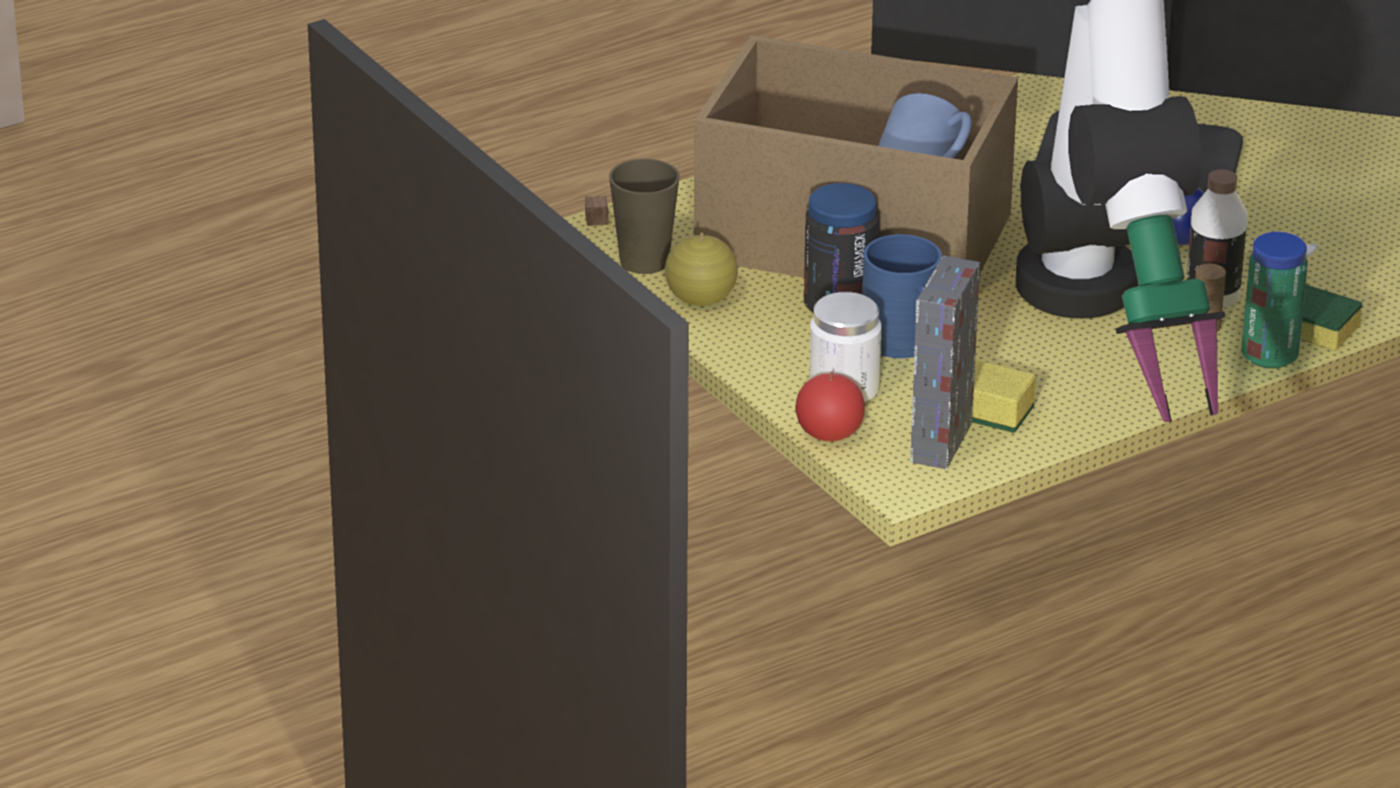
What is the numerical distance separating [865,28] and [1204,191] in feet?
6.54

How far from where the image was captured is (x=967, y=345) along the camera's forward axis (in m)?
4.21

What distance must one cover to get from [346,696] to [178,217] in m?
1.50

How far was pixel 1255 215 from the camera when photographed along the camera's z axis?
4.65m

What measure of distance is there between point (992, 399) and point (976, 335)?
0.07m

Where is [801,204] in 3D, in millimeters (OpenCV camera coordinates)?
(107, -200, 4485)

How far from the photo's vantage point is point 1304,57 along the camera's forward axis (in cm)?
462.7

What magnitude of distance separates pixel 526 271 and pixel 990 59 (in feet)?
2.79

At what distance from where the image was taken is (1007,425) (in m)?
4.28

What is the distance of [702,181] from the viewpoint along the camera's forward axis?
4509 millimetres

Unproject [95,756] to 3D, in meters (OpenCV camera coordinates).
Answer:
(-0.720, 0.432, 5.062)

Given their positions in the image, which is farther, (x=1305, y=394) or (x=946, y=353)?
(x=1305, y=394)

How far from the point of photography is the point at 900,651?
5.25 m

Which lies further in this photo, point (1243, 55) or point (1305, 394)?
point (1305, 394)

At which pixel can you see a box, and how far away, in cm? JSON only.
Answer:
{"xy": [944, 362], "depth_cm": 416.1}

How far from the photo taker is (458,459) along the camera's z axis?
14.220 ft

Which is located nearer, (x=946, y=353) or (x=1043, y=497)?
(x=946, y=353)

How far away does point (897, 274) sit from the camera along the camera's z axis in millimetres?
4345

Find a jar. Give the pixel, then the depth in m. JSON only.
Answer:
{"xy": [847, 340], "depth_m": 4.275}
